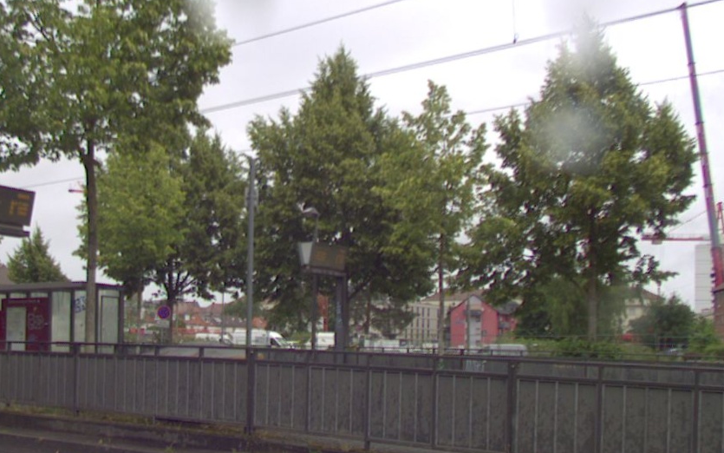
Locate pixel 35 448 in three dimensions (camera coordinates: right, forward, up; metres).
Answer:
(-3.92, 9.81, -2.59)

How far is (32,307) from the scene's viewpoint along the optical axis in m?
29.0

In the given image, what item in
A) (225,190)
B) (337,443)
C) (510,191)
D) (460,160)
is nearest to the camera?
(337,443)

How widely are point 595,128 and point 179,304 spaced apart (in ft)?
69.8

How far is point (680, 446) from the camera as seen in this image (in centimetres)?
720

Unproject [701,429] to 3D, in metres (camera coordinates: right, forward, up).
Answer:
(2.56, 7.16, -1.53)

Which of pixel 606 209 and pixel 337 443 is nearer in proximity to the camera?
pixel 337 443

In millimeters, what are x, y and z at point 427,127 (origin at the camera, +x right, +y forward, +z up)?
(1434, 21385, 2242)

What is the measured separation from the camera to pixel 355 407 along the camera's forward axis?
8601 mm

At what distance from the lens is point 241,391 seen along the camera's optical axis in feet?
30.5

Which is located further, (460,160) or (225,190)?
(225,190)

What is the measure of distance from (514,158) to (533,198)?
5.05 feet

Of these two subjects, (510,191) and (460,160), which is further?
(510,191)

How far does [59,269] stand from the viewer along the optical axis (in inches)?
1814

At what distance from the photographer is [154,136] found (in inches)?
463

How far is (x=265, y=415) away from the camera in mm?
9083

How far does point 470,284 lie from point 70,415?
23390mm

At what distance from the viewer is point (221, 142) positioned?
42783 mm

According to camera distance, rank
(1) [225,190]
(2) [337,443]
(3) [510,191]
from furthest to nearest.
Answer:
(1) [225,190]
(3) [510,191]
(2) [337,443]

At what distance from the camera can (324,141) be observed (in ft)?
114

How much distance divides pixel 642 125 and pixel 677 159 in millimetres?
1695

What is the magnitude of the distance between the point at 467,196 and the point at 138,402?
11732 mm

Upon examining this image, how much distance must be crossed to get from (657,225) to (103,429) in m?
25.3
